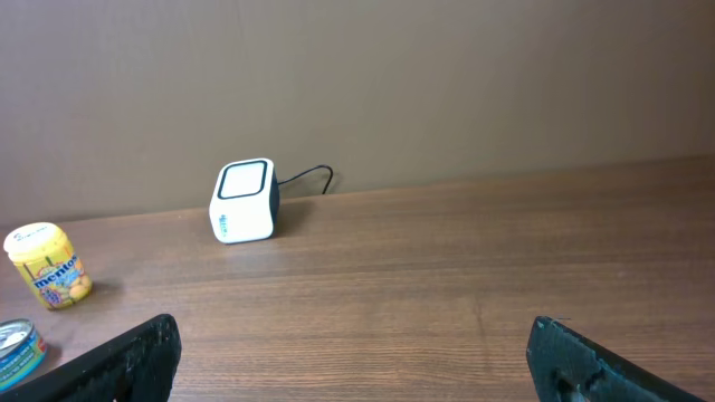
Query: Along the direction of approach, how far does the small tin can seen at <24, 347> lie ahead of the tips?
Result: Around 185 millimetres to go.
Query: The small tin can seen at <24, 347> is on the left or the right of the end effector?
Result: Confirmed: left.
